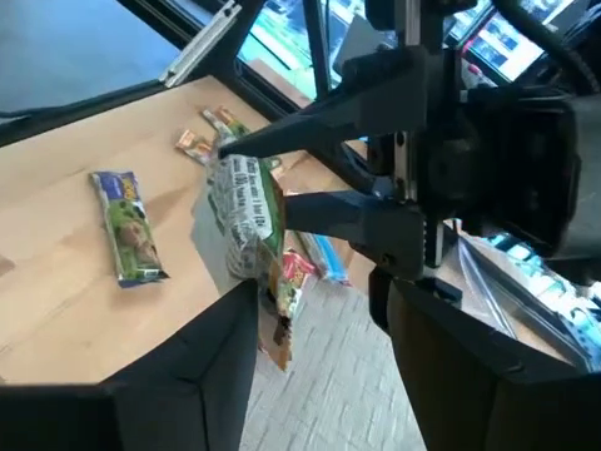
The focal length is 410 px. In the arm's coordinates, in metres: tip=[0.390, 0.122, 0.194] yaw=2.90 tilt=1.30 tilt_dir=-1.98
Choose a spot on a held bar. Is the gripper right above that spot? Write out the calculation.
Held bar: pixel (242, 214)
Going straight down, the gripper lands: below the picture
Gap right in the picture ≈ -0.024 m
Gap up in the picture ≈ 0.027 m
Picture right, in the arm's axes = (cos(yaw), sin(yaw)) = (cos(2.90), sin(2.90)) = (-0.971, 0.239)
Picture up, in the arm's axes = (-sin(yaw), cos(yaw)) = (-0.239, -0.971)
Move = gap right × picture right + gap up × picture up = -0.024 × (-0.971, 0.239) + 0.027 × (-0.239, -0.971) = (0.017, -0.032) m
New position = tip + move = (0.390, 0.122) + (0.017, -0.032) = (0.407, 0.090) m
Length of the move = √(0.017² + (-0.032)²) = 0.036 m
Lined up (within 0.02 m)? 0.036 ≥ 0.02, so no
